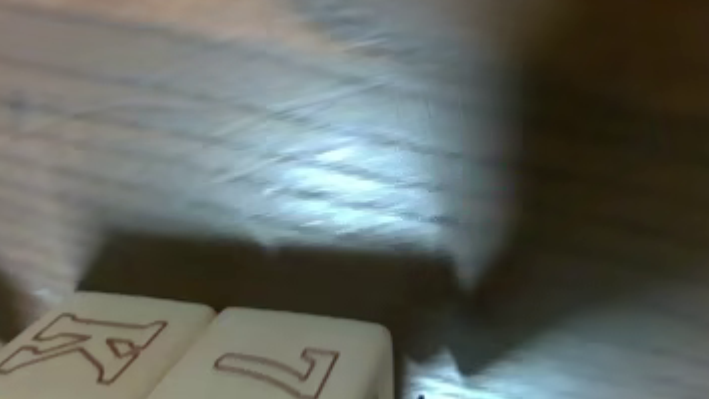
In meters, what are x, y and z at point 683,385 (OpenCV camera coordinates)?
(0.048, 0.027, 0.091)

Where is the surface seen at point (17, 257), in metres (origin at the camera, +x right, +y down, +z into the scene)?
(-0.060, 0.011, 0.119)

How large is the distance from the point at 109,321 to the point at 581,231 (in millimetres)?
75

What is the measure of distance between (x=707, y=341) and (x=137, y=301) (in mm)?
90

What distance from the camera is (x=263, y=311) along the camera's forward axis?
0.11 meters

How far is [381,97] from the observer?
8.9 centimetres

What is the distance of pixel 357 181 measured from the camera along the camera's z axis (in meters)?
0.09

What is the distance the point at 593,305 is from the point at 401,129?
1.46 inches

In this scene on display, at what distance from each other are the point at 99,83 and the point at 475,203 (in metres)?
0.06

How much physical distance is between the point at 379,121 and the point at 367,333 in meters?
0.03

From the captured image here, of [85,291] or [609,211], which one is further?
[85,291]

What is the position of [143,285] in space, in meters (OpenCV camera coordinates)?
(-0.036, 0.015, 0.113)

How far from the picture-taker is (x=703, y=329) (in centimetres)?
8.7

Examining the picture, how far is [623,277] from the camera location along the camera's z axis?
8.8 centimetres

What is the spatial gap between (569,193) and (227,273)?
2.18 inches

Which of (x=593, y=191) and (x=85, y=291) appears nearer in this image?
(x=593, y=191)

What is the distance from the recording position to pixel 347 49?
8.8 cm

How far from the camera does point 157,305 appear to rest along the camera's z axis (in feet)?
0.36

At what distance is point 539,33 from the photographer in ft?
0.26

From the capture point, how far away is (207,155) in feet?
0.33
